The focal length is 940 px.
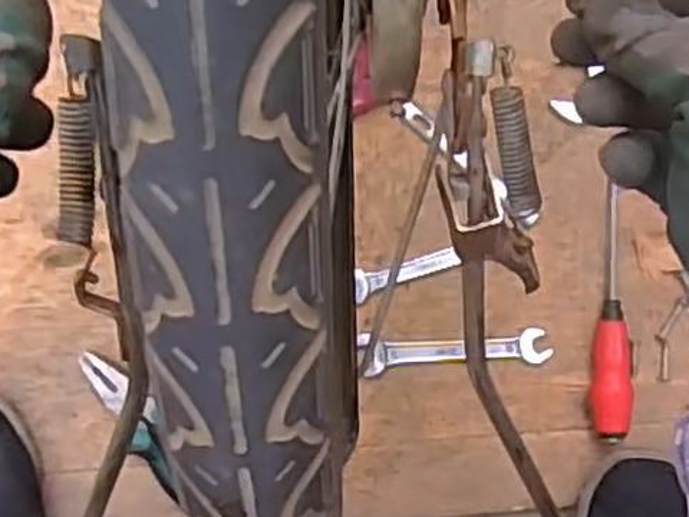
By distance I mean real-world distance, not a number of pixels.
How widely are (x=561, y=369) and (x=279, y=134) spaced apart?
63.1 centimetres

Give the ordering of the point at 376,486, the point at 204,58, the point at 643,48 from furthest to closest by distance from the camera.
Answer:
the point at 376,486, the point at 643,48, the point at 204,58

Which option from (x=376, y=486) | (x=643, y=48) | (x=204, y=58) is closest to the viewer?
(x=204, y=58)

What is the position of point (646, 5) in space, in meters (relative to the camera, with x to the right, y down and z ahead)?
(0.104, -0.087, 0.318)

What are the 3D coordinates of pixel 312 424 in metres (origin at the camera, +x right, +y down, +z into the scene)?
(-0.007, 0.034, 0.195)

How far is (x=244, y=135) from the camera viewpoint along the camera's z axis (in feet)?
0.51

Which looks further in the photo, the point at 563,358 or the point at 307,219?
the point at 563,358

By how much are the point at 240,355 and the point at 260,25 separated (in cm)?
6.1

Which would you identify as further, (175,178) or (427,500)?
(427,500)

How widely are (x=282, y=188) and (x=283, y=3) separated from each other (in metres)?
0.03

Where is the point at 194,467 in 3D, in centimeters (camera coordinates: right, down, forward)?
(-3.1, 4.3, 19.7)

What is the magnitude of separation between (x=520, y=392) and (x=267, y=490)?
57.3cm

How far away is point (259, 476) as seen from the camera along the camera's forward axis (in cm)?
19.7

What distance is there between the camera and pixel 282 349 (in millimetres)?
179

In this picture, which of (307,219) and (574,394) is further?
(574,394)

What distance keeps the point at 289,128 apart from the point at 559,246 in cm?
62.4

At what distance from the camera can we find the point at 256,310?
17.1 cm

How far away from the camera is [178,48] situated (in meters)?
0.15

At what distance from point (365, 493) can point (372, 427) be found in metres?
0.05

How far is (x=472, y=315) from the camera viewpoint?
41.5 centimetres

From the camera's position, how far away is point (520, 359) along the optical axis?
748mm

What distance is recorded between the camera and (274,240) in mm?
167

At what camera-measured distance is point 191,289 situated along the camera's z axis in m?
0.17
